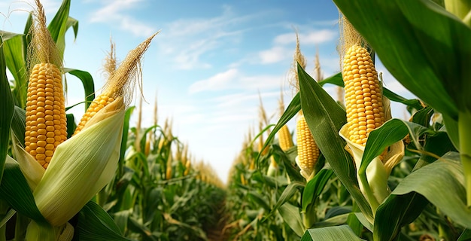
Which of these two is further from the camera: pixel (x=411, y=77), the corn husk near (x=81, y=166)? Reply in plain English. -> My answer is the corn husk near (x=81, y=166).
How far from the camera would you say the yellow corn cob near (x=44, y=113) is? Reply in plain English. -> Maybe 68.5 cm.
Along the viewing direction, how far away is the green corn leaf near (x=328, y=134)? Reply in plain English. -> 73.1 cm, roughly.
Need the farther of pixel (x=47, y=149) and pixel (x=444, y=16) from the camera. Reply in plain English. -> Pixel (x=47, y=149) sits farther back.
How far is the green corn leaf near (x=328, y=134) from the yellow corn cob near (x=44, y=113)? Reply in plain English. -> Looks like 41.0 cm.
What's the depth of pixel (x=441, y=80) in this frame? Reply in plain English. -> Looks like 50.3 cm.
